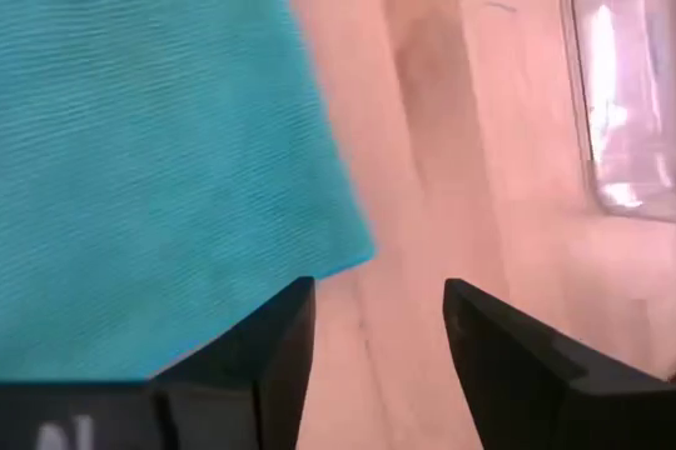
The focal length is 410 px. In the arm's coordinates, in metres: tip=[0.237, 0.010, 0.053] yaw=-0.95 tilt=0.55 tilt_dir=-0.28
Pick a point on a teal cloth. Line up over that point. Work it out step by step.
Teal cloth: pixel (150, 193)
Going straight down, the gripper lands at: (302, 260)
Gap right in the image: about -0.058 m
Gap up in the image: about 0.027 m
Image right, in the arm's axes = (cos(yaw), sin(yaw)) = (cos(-0.95), sin(-0.95)) = (0.582, -0.813)
Image up, in the arm's axes = (-sin(yaw), cos(yaw)) = (0.813, 0.582)
Move = gap right * image right + gap up * image up = -0.058 * (0.582, -0.813) + 0.027 * (0.813, 0.582) = (-0.012, 0.063) m
Goal = tip + move = (0.237, 0.010) + (-0.012, 0.063) = (0.225, 0.073) m
Distance to move = sqrt((-0.012)^2 + 0.063^2) = 0.064 m
Lined up before the move (within 0.02 m)? 0.064 >= 0.02, so no
